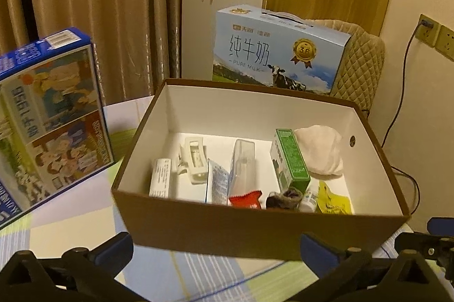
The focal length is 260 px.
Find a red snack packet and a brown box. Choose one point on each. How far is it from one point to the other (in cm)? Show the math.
Red snack packet: pixel (249, 200), depth ≈ 35.8 cm
Brown box: pixel (232, 111), depth ≈ 44.4 cm
Gap across the image ≈ 14.7 cm
Depth gap = 44.4 - 35.8 = 8.6 cm
Distance = sqrt(gap across the image^2 + depth gap^2) = sqrt(14.7^2 + 8.6^2) = 17.0 cm
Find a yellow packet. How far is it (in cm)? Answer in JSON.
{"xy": [329, 203], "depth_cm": 38.1}
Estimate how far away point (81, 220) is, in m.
0.343
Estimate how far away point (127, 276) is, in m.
0.295
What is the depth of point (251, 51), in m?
0.492
